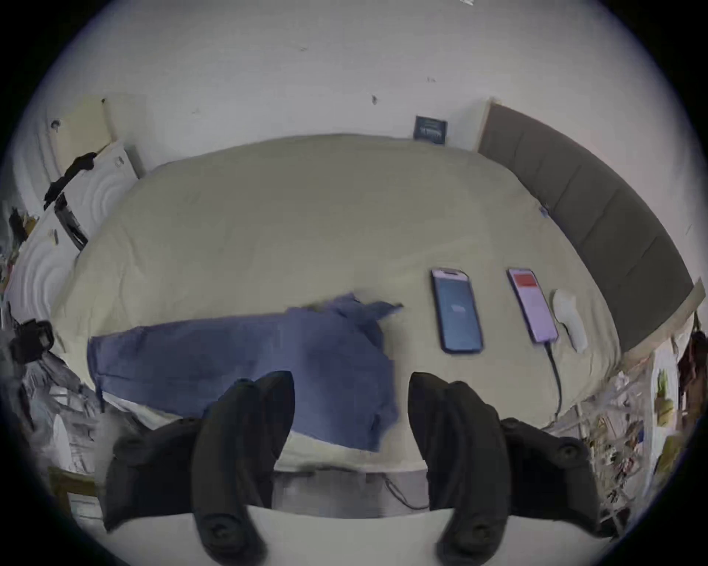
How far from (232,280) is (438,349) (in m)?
0.354

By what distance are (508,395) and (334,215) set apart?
18.37 inches

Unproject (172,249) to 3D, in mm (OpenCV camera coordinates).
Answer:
(-430, -81, 368)

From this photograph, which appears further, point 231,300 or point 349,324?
point 231,300

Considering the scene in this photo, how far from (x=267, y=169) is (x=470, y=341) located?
724 millimetres

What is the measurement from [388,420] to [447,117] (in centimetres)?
127.8

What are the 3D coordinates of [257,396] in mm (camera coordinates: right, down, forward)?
(-39, 46, 71)

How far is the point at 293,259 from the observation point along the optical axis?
1.181 feet

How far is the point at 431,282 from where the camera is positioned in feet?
1.134

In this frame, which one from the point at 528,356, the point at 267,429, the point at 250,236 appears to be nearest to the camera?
the point at 267,429

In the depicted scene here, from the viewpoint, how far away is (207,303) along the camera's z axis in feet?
0.981

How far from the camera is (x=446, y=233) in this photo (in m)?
0.414

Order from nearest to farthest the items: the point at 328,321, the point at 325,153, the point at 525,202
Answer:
the point at 328,321, the point at 525,202, the point at 325,153

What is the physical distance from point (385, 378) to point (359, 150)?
2.555 feet

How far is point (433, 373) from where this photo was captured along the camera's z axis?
0.854ft

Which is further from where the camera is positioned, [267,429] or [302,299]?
[302,299]

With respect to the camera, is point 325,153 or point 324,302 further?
point 325,153

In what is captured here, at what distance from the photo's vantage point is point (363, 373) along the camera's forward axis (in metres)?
0.208

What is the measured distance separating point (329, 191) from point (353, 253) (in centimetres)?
22.4

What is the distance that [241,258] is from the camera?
1.170 feet

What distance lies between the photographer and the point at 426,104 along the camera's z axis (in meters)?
0.767

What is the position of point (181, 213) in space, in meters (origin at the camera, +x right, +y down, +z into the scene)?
(-0.500, -0.204, 0.451)

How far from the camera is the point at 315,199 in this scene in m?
0.468
